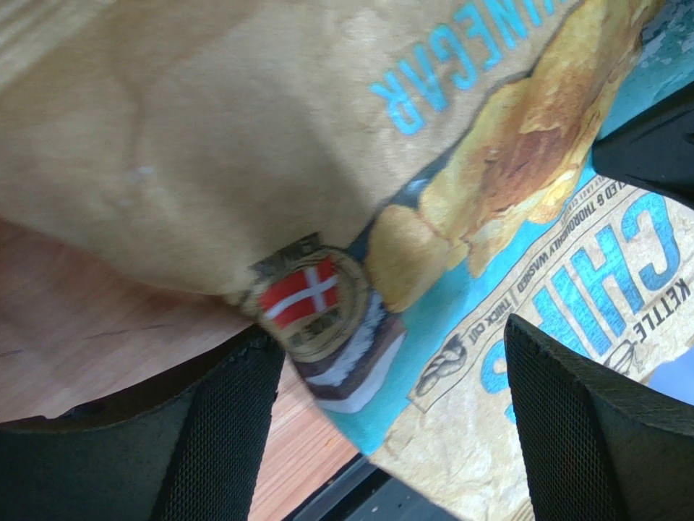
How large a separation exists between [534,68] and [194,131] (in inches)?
3.32

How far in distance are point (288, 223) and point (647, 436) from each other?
0.079m

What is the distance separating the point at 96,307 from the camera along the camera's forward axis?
124 millimetres

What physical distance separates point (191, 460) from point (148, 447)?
1.7cm

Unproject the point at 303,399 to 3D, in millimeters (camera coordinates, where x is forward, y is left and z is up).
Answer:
(181, 16, -53)

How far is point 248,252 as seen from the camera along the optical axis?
0.350 ft

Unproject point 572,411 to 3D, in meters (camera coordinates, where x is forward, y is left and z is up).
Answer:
(0.088, -0.045, -0.030)

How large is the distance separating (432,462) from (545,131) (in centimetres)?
12.4

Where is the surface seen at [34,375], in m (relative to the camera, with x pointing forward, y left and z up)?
(0.125, 0.078, -0.029)

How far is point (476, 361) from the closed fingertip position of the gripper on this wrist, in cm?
4.3

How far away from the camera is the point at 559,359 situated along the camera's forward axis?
100 millimetres

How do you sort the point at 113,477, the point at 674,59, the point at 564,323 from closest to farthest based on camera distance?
the point at 113,477 < the point at 674,59 < the point at 564,323

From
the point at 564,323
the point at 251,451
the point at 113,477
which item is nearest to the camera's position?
the point at 113,477

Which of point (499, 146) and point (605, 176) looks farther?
point (605, 176)

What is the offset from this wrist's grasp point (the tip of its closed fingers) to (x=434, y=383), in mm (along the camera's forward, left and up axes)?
(14, -16, -23)

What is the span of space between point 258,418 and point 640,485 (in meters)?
0.091

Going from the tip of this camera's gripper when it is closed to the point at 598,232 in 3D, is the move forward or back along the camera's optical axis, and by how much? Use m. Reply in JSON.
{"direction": "forward", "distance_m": 0.026}

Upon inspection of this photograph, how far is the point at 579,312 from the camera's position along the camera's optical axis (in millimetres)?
186

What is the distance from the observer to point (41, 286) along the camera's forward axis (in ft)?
0.378

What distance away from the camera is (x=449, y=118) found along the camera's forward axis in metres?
0.111

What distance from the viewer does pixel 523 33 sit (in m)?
0.111

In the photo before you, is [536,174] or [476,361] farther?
[476,361]

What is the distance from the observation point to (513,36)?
0.110m

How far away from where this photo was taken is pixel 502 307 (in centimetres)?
16.6

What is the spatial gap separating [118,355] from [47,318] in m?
0.021

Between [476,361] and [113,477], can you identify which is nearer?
[113,477]

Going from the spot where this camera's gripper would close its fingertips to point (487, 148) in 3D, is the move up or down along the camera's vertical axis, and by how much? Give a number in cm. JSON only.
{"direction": "up", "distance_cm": 5.0}
